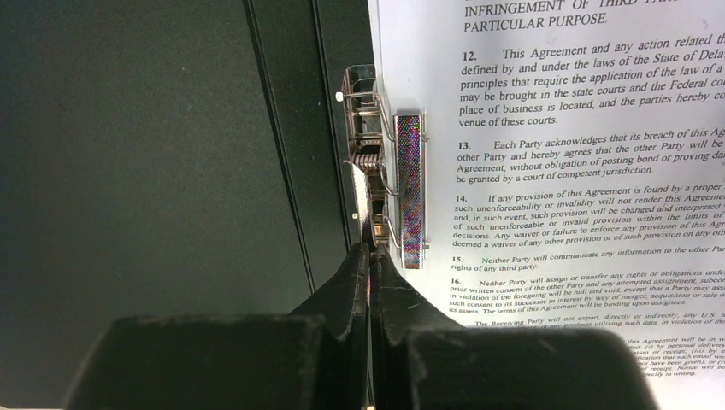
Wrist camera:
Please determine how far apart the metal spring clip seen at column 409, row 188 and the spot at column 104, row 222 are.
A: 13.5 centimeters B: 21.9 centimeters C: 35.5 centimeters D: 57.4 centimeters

A: 13.5 centimeters

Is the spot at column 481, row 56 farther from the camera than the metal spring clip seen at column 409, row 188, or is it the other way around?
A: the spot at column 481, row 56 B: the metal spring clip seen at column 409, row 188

B: the metal spring clip seen at column 409, row 188

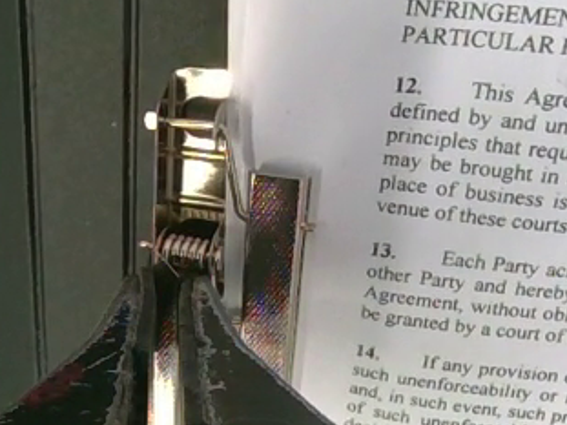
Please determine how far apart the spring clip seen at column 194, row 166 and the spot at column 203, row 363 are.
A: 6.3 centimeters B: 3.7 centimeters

A: 6.3 centimeters

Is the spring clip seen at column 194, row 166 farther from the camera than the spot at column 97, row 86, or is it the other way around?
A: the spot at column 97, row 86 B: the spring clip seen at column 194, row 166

A: the spot at column 97, row 86

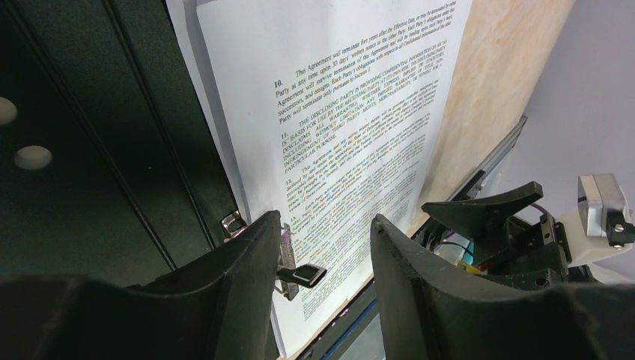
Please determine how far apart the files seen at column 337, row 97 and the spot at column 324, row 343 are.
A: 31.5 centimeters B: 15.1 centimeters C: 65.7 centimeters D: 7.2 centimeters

A: 31.5 centimeters

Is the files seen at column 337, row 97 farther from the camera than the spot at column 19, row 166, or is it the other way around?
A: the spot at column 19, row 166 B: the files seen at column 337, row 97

B: the files seen at column 337, row 97

